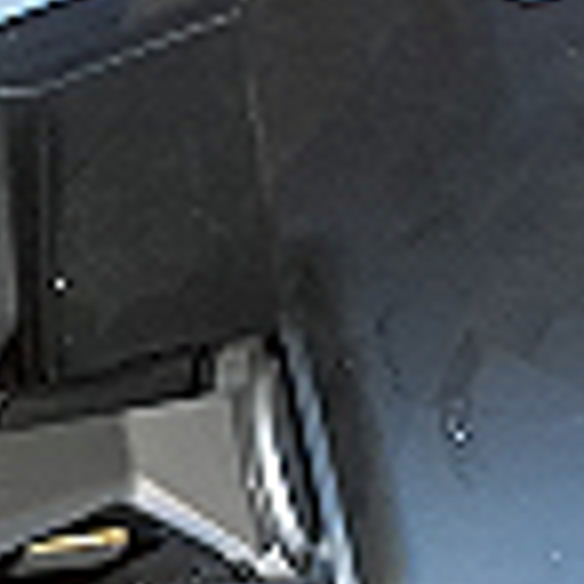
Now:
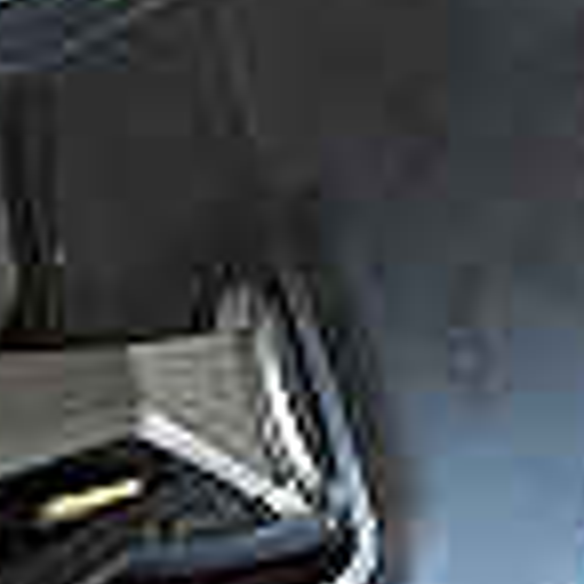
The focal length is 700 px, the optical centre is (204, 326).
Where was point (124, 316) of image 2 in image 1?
[123, 352]
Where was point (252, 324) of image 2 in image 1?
[250, 380]
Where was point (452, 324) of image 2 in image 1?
[449, 393]
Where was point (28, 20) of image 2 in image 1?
[47, 37]
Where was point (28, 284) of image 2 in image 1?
[27, 311]
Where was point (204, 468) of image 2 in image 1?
[187, 532]
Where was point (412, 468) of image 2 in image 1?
[398, 535]
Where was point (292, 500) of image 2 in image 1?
[275, 564]
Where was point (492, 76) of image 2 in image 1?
[507, 147]
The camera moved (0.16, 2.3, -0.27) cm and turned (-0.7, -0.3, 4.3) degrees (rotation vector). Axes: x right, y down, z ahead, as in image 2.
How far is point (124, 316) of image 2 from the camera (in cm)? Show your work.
Same point in image 1: (123, 352)
Lens distortion: small
With the camera's turn undone = (123, 352) rotated by (0.7, 0.3, -4.3) degrees = (129, 349)
Disparity in y = 349 − 316 = 33 px
Pixels from centre = 349 − 326 = 23 px
Depth = (focal length × move down − pixels from centre × move ahead) / disparity = (700 × 2.3 − 23 × (-0.27)) / 33 = (1610 − (-6.21)) / 33 = 1616.21 / 33 = 49.0 cm
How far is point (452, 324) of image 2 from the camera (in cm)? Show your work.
Same point in image 1: (449, 393)
Lens distortion: small
With the camera's turn undone = (449, 393) rotated by (0.7, 0.3, -4.3) degrees = (457, 366)
Disparity in y = 366 − 324 = 42 px
Pixels from centre = 366 − 326 = 40 px
Depth = (focal length × move down − pixels from centre × move ahead) / disparity = (700 × 2.3 − 40 × (-0.27)) / 42 = (1610 − (-10.8)) / 42 = 1620.8 / 42 = 38.6 cm
